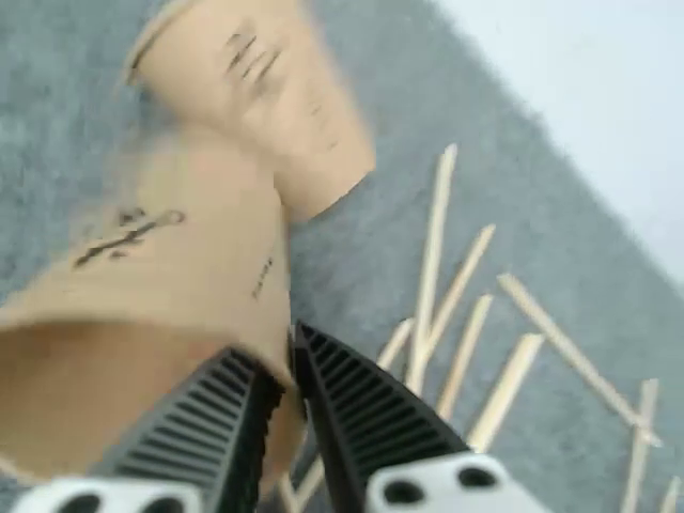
If you measured straight from pixel (492, 95) to pixel (590, 375) with a ruler, what would you get?
roughly 16.2 centimeters
Estimate how far pixel (517, 340) lies from pixel (491, 145) in the physical scene.
roughly 11.0 centimeters
distance camera pixel (216, 437)
roughly 8.8 centimeters
please estimate depth for pixel (492, 95)
roughly 28.6 centimeters
distance camera pixel (491, 145)
roughly 27.1 centimeters
